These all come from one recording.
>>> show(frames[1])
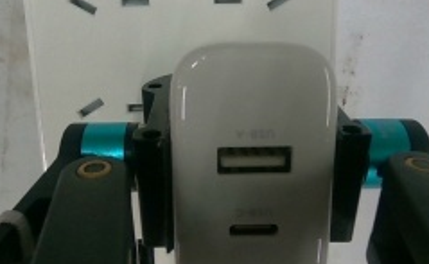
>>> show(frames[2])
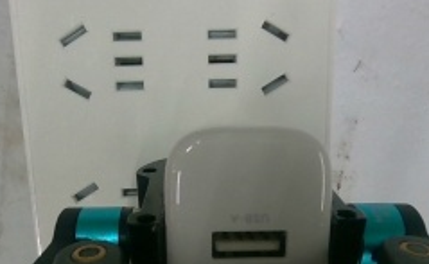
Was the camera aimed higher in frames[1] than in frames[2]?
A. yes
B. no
B. no
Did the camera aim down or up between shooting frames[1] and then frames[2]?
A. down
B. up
B. up
